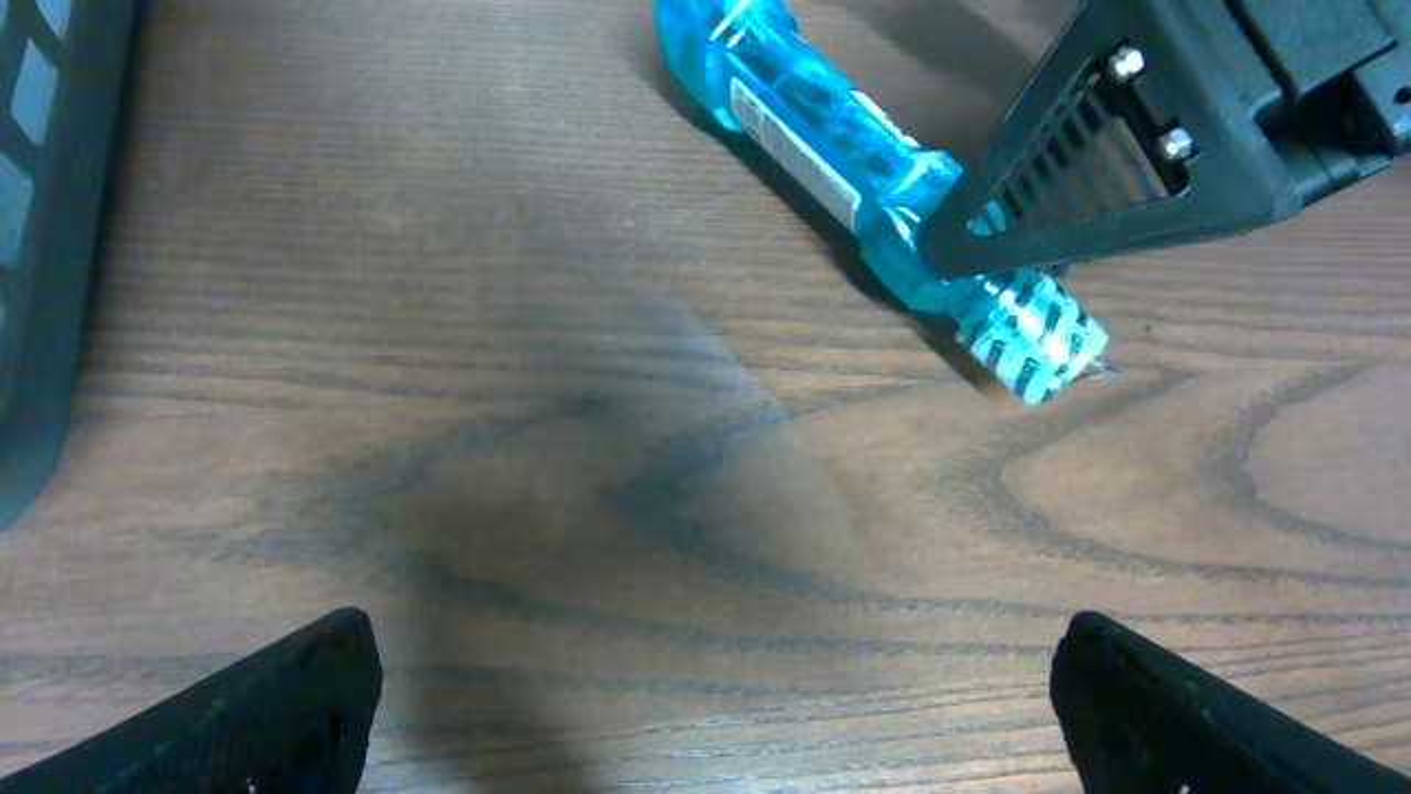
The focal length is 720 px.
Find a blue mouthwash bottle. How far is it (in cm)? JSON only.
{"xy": [777, 95], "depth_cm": 22.9}
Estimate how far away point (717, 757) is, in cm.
19.6
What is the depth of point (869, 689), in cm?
21.0
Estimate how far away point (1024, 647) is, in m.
0.22
